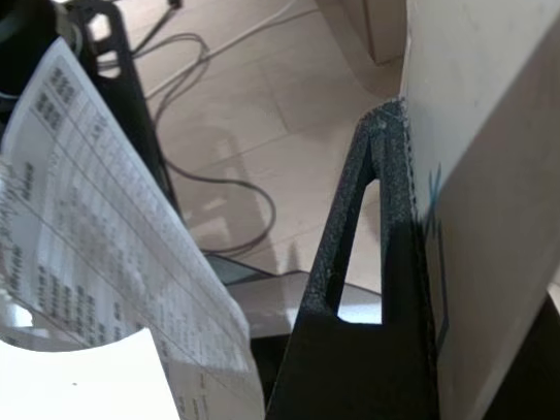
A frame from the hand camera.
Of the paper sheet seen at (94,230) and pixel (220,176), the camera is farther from pixel (220,176).
